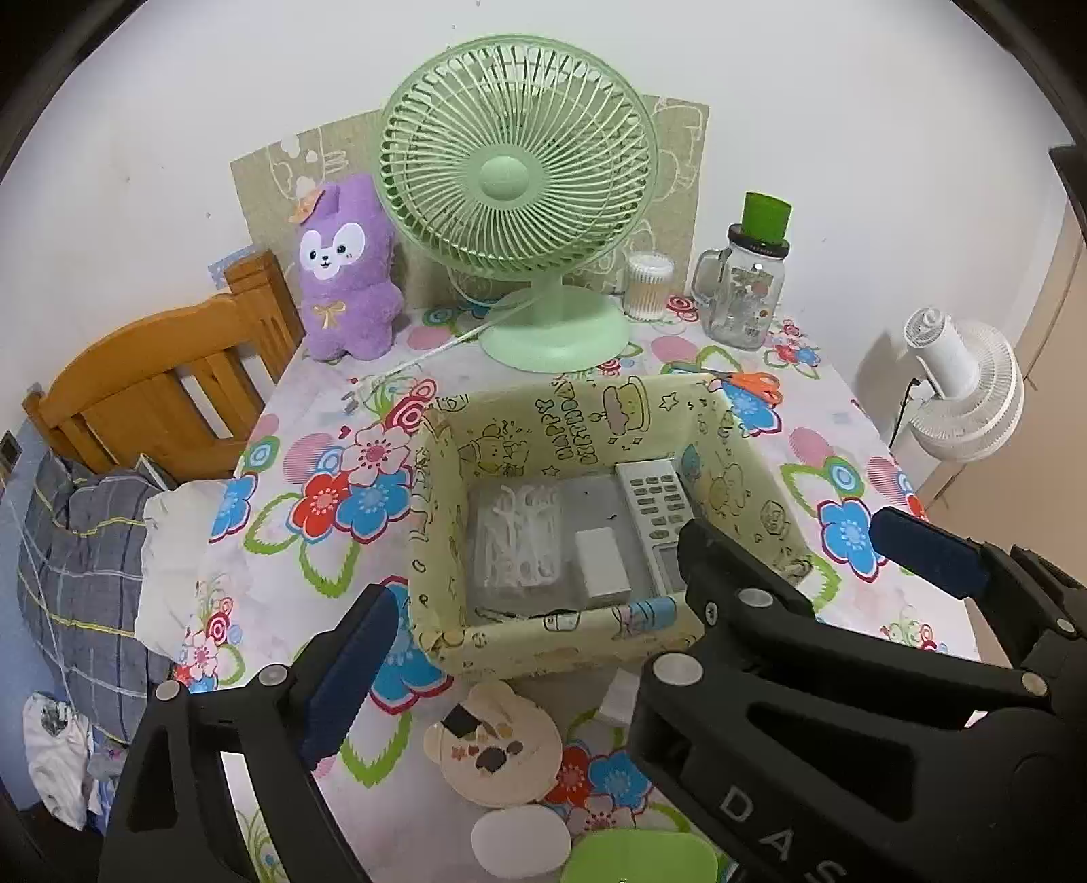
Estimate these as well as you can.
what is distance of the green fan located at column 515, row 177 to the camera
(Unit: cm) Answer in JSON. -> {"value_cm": 23.2}
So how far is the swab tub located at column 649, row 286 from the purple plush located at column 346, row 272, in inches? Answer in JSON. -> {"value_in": 13.8}
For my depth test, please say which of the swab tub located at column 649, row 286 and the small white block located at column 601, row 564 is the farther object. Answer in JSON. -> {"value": "swab tub"}
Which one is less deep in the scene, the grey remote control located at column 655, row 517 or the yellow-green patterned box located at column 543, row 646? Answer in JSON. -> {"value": "yellow-green patterned box"}
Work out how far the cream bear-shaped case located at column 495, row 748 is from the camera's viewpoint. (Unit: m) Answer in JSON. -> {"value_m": 0.206}
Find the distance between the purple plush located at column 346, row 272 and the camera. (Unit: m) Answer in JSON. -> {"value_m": 0.382}
